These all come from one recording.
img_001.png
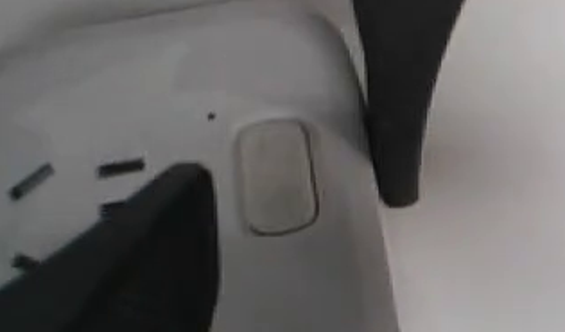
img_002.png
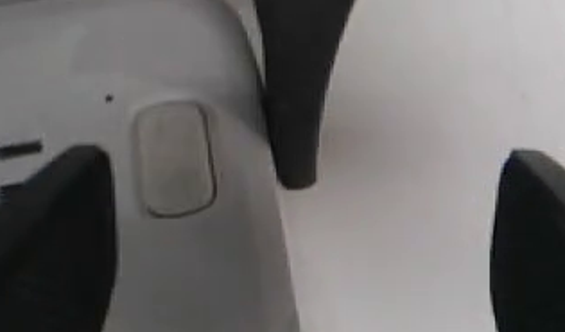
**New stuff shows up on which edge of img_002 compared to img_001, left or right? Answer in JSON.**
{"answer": "right"}

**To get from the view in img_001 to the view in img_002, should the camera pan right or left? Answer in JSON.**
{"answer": "right"}

